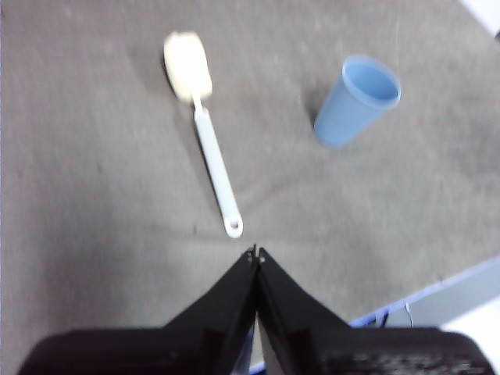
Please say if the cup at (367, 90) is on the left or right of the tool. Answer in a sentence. Compared with the jaws, the cup at (367, 90) is off to the right.
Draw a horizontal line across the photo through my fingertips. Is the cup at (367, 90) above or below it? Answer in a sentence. In the photo, the cup at (367, 90) is above the fingertips.
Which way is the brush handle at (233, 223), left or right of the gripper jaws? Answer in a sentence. Relative to the gripper, the brush handle at (233, 223) is on the left.
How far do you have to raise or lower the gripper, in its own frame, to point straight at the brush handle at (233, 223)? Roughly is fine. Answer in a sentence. The up/down offset of the brush handle at (233, 223) from the tool axis, in gripper coordinates, is 10 cm down.
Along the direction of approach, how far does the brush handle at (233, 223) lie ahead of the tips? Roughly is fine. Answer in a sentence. The approach depth from the fingertips to the brush handle at (233, 223) is about 24 cm.
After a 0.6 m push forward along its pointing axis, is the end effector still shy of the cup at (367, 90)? Nope
